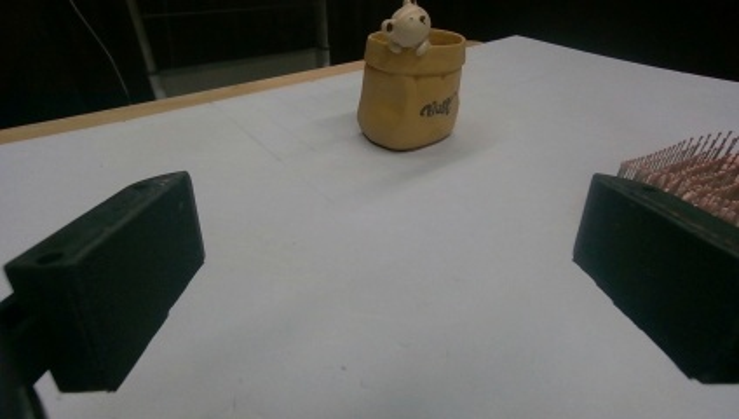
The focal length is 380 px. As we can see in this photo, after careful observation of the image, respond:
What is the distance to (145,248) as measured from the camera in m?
0.069

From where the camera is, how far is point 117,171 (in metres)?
0.275

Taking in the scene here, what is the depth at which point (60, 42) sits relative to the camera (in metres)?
1.230

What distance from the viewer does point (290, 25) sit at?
1702 millimetres

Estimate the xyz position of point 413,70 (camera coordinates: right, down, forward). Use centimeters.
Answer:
(3.1, -9.9, 27.0)

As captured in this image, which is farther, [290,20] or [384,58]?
[290,20]

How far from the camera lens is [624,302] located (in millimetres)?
73

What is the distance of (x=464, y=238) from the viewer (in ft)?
0.720

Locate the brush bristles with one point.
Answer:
(698, 166)

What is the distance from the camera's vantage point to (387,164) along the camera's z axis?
28.8cm

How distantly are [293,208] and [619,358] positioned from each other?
0.187 meters

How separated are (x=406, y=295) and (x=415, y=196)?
0.087 m

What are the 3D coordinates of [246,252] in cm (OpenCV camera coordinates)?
(-6.8, 2.3, 20.9)

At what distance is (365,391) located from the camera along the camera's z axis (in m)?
0.145

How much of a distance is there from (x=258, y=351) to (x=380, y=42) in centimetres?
21.7

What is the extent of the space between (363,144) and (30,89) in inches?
57.36

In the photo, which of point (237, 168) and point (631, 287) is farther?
point (237, 168)

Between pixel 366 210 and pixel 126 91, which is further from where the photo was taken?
pixel 126 91
